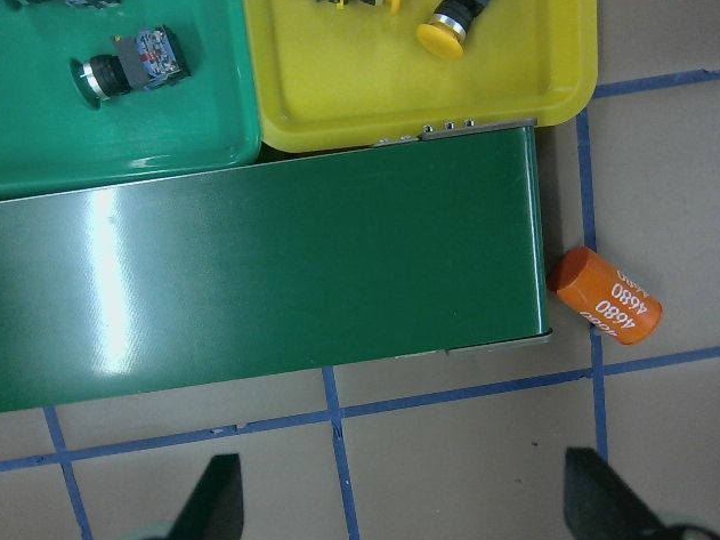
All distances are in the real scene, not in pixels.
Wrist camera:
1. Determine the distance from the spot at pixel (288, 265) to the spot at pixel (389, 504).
26.4 centimetres.
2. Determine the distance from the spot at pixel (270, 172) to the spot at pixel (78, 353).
19.0 centimetres.
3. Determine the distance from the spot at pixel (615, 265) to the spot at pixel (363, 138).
24.5 centimetres.
